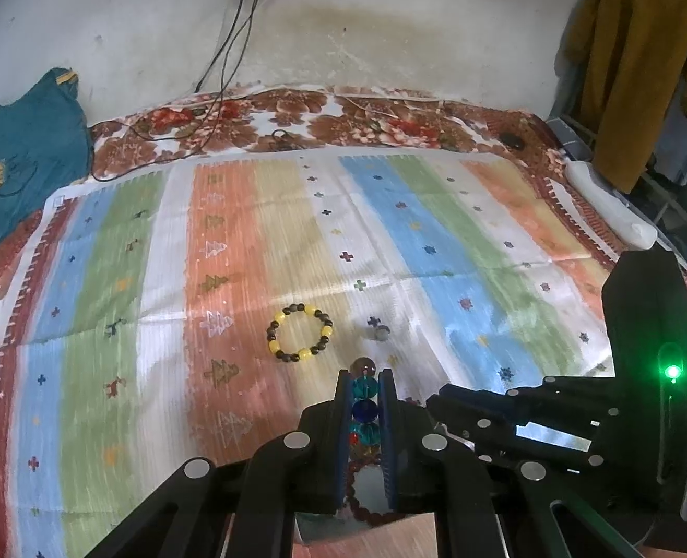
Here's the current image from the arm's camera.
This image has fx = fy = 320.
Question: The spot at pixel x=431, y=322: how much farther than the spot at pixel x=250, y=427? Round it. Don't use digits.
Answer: twelve centimetres

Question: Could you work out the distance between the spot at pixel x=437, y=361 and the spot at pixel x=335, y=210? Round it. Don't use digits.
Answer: thirty-one centimetres

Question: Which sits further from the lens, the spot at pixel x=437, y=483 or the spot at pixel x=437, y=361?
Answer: the spot at pixel x=437, y=361

